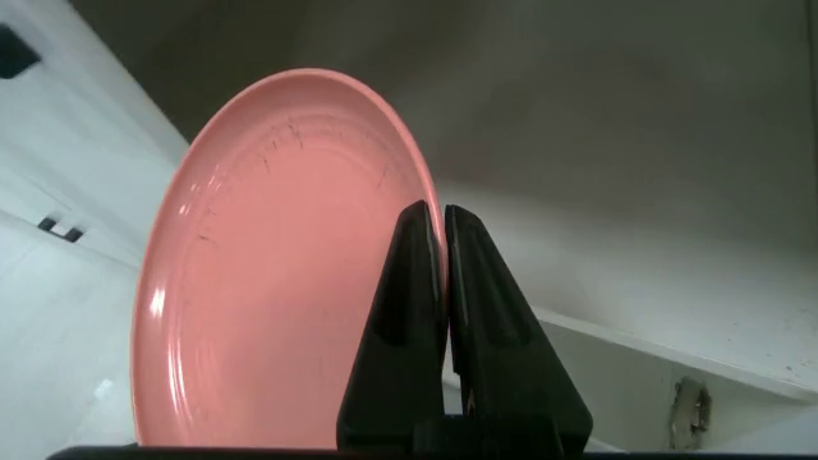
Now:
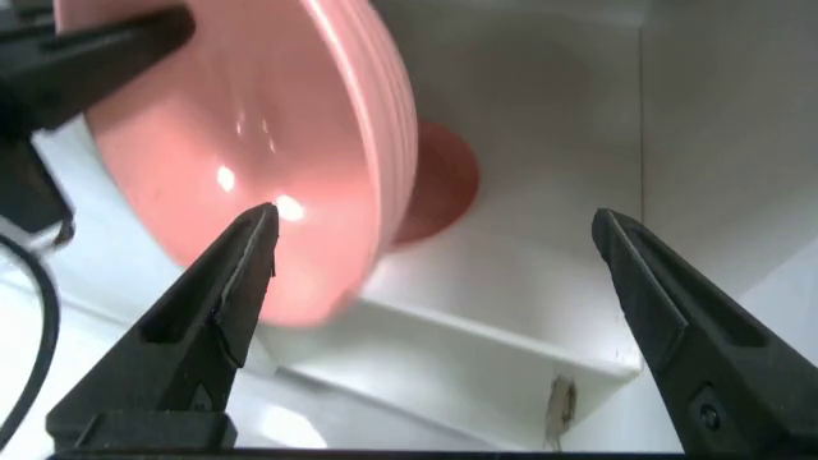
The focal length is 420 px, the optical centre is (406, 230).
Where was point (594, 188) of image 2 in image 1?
[737, 147]
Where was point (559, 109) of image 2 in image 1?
[681, 52]
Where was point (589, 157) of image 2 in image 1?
[728, 109]
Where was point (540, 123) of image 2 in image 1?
[656, 72]
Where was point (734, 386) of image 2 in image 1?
on the gripper
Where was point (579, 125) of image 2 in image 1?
[711, 70]
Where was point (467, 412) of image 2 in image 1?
hidden
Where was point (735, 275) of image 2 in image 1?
out of view
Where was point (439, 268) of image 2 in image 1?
[534, 255]
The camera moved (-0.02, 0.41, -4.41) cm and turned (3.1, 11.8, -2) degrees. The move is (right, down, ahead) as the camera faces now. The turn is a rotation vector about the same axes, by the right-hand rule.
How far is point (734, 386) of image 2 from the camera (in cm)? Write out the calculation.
Match in image 1: it moves with the camera, so can't triangulate
Depth by eye ~ 7.0 cm
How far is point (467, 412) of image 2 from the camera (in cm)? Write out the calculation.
Match in image 1: hidden, so can't triangulate
Depth by eye ~ 53.0 cm
